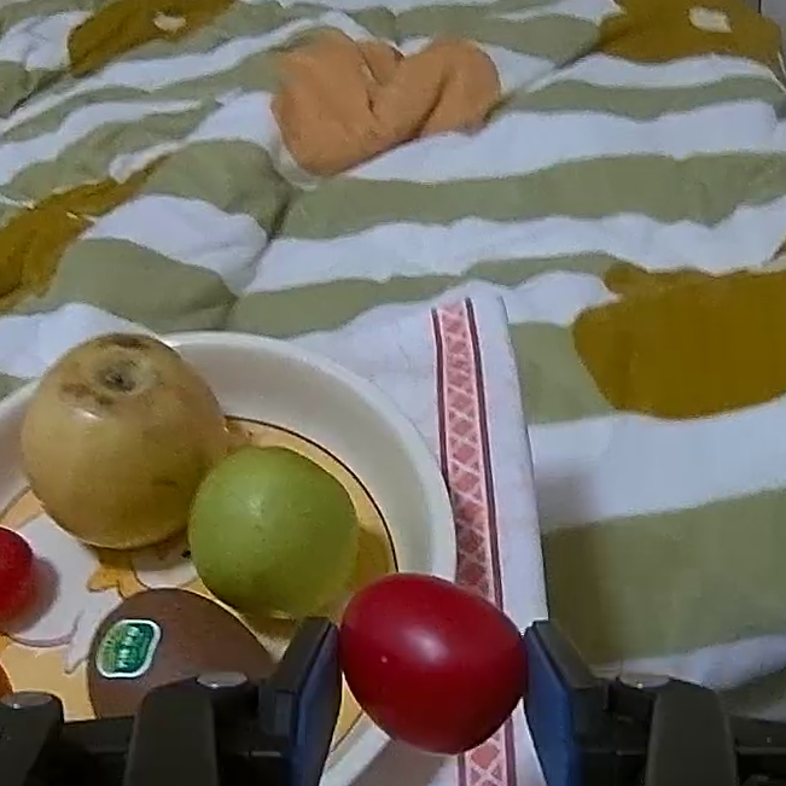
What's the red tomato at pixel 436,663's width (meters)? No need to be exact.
0.03 meters.

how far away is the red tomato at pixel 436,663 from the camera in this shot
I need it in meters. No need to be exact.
0.13 meters.

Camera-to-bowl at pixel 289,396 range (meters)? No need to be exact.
0.32 meters.

